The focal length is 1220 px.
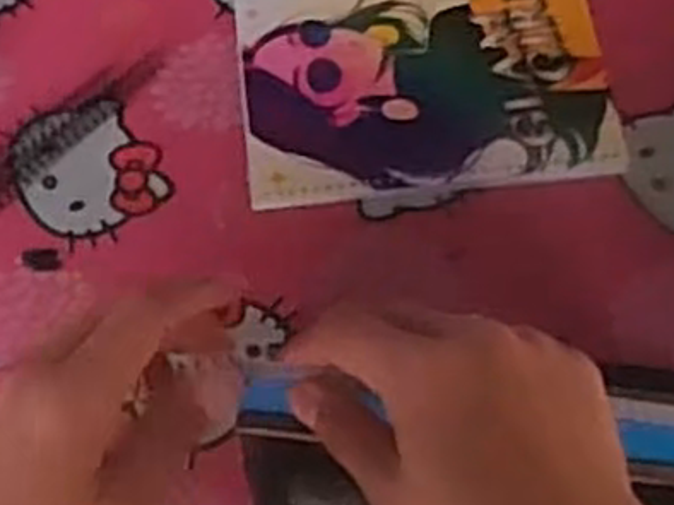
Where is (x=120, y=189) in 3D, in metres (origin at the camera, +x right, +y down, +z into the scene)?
(-0.113, -0.033, 0.646)

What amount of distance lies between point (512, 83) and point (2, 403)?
36.1 cm

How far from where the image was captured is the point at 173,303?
0.417 metres

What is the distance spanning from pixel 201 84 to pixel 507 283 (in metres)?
0.201

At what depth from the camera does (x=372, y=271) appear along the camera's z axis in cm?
62.0

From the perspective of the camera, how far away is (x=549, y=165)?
0.644 m

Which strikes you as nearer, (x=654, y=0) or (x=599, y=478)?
(x=599, y=478)

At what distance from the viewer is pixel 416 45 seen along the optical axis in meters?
0.674

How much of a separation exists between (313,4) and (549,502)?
1.297ft

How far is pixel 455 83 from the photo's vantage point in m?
0.664

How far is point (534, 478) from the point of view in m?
0.365

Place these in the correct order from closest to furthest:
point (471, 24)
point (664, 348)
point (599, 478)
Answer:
point (599, 478) → point (664, 348) → point (471, 24)

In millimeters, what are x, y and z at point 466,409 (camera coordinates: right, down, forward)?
(39, 47, 372)

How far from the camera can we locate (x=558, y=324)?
61.6cm

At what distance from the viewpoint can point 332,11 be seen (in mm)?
683

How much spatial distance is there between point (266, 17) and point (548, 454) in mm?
387

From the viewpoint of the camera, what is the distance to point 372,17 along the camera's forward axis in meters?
0.682

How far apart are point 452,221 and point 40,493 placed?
0.305 meters

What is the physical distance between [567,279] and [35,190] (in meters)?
0.279

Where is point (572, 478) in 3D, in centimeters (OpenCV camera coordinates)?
(7.0, 6.7, 36.4)

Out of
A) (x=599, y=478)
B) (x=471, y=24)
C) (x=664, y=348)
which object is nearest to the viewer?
(x=599, y=478)

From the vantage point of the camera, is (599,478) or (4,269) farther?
(4,269)
